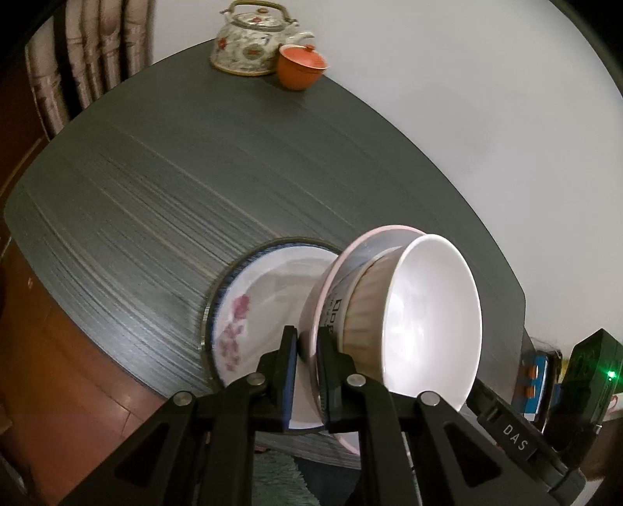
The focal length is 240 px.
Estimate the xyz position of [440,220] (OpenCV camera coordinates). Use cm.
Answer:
(24.6, -8.9, 39.0)

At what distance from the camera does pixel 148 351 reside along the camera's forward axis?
176mm

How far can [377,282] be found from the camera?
0.104 metres

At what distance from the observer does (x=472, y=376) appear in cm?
13.6

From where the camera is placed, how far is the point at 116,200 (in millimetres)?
189

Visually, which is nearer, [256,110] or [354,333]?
[354,333]

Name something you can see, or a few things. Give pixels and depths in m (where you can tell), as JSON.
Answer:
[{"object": "pink-rimmed plate", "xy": [331, 273]}, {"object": "orange lidded cup", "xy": [302, 66], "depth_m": 0.268}, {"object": "floral teapot", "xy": [249, 51]}, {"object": "dark table", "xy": [156, 187], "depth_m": 0.211}]

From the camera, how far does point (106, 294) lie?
169 millimetres

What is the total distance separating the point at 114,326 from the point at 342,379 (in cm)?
21.1

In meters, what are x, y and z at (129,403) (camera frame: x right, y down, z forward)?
(-0.574, 0.437, 0.530)

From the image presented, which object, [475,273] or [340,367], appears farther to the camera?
[475,273]

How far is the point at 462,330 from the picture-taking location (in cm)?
14.7

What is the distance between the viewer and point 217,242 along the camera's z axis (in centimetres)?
22.7

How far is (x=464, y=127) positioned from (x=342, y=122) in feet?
0.825

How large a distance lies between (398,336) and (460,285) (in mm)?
57

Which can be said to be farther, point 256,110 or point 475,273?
point 475,273

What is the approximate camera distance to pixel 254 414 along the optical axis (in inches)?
2.52

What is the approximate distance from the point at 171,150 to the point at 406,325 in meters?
0.297
